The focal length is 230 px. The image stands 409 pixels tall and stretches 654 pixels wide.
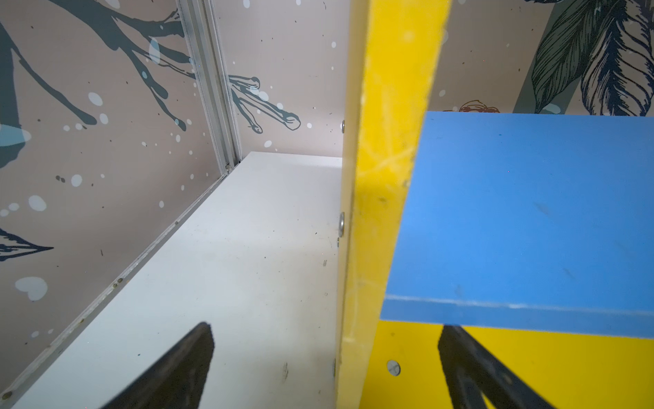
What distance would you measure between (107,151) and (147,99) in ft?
0.302

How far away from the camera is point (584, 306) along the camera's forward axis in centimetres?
7.6

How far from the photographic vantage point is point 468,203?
118 millimetres

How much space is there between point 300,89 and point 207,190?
0.266 meters

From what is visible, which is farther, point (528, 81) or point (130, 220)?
point (528, 81)

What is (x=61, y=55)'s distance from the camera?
232 millimetres

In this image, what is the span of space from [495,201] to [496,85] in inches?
15.92

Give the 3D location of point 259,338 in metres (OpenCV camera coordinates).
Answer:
(-0.059, 0.109, 0.206)

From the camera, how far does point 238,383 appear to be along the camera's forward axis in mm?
180

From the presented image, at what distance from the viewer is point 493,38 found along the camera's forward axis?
0.372 m

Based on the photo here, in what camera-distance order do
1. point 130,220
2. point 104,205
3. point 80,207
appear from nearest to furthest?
point 80,207 → point 104,205 → point 130,220

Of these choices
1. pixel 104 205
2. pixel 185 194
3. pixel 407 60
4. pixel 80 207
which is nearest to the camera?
pixel 407 60

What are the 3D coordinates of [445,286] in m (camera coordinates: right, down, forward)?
(0.040, 0.026, 0.081)

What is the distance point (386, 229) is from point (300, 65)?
1.460 feet

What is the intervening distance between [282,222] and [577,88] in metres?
0.530

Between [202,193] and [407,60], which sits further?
[202,193]

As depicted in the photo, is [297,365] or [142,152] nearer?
[297,365]

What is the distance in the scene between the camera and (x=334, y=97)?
0.445m

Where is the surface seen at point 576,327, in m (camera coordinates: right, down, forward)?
(0.082, 0.038, 0.079)

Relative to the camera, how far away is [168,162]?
37.7 cm

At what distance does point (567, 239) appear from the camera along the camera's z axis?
0.327ft

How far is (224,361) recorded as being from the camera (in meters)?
0.193

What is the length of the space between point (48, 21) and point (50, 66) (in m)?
0.039
